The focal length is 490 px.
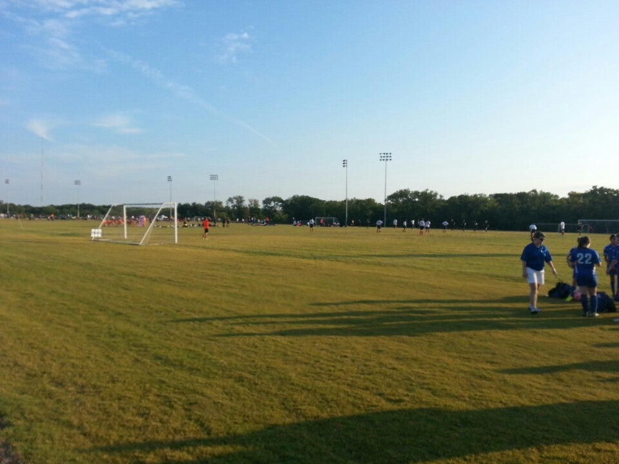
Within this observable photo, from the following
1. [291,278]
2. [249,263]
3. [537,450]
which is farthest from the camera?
[249,263]

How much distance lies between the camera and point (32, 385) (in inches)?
228

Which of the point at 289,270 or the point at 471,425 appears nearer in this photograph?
the point at 471,425

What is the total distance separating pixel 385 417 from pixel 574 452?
1672 millimetres

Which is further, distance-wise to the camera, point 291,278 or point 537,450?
point 291,278

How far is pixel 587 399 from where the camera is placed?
546 centimetres

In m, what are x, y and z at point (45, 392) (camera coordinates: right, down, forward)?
(-2.97, 1.81, 5.56)

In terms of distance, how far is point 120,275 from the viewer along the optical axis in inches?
616

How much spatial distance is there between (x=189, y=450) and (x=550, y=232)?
259ft

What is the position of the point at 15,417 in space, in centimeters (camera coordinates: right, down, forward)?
(-291, 183, 489)

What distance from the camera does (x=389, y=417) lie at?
493cm

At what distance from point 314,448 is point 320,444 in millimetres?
91

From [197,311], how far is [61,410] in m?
5.06

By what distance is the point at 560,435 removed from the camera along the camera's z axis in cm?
458

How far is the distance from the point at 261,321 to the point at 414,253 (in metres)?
17.6

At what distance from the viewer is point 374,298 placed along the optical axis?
11.9m

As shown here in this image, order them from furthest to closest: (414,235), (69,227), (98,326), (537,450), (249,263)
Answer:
1. (69,227)
2. (414,235)
3. (249,263)
4. (98,326)
5. (537,450)

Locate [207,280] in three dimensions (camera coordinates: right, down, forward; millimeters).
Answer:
(-3061, 1448, 14914)

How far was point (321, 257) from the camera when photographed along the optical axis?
22719 millimetres

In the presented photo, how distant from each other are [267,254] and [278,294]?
11.8 metres

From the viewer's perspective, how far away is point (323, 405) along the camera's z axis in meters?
5.23

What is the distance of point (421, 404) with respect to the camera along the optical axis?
5281mm

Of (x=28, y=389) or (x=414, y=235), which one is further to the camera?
(x=414, y=235)
